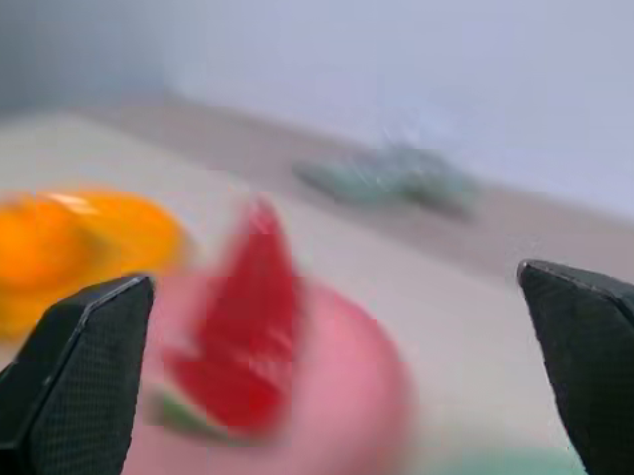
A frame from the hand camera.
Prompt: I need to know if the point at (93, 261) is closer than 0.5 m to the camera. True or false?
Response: True

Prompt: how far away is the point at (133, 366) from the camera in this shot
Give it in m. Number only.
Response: 0.09

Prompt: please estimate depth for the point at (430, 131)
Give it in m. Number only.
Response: 0.62

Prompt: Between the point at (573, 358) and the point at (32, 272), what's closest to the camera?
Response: point at (573, 358)

